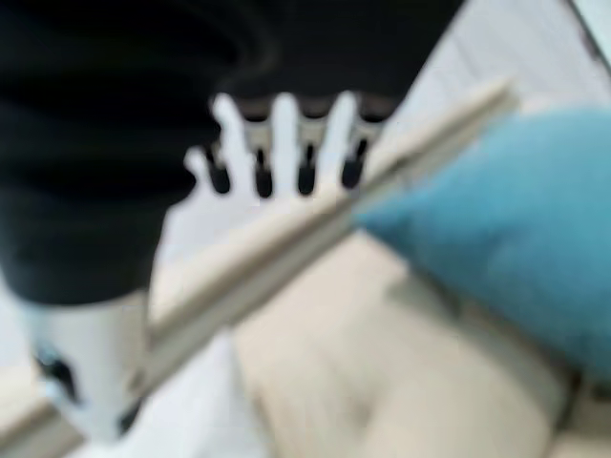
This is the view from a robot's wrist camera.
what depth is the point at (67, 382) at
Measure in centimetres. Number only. 10.9
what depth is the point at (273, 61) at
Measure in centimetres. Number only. 6.6
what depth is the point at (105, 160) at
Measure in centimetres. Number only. 6.3
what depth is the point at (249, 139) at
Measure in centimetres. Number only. 14.8
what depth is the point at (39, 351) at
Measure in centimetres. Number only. 9.9
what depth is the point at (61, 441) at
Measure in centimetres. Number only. 18.9
